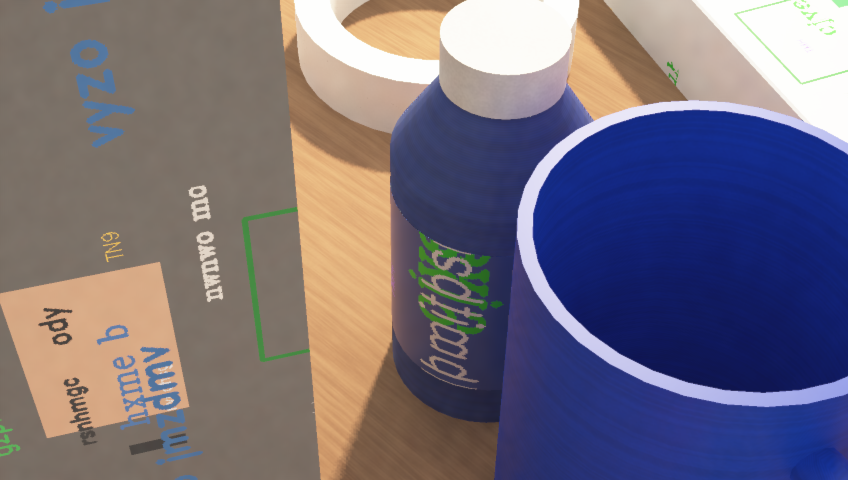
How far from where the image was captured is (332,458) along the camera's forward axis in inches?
13.83

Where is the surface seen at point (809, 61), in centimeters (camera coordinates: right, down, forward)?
(12.2, -5.7, 41.0)

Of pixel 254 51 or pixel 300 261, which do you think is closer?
pixel 254 51

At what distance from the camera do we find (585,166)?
27.8 centimetres

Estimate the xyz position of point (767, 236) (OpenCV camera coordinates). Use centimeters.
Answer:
(7.9, -0.1, 29.8)

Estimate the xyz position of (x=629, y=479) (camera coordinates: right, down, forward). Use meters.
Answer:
(0.040, 0.046, 0.249)

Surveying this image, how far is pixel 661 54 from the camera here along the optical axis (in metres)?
0.463

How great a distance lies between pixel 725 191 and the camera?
0.965 ft

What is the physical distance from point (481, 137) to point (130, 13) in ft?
0.511

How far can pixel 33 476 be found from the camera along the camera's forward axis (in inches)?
8.07

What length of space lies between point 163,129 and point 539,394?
0.118 meters

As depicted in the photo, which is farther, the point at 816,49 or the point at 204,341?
the point at 816,49

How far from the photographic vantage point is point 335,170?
1.409ft

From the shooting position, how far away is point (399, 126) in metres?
0.321

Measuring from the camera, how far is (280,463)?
0.727 ft

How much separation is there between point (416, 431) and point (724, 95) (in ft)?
0.528

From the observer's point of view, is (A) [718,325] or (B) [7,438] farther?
(A) [718,325]

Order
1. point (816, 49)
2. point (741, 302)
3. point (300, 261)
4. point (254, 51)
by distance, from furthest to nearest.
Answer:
point (816, 49) > point (741, 302) > point (300, 261) > point (254, 51)

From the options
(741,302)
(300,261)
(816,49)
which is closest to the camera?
(300,261)

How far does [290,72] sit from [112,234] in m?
0.297

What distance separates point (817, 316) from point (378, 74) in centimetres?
18.0

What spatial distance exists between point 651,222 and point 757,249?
25 millimetres

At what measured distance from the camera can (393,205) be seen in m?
0.326
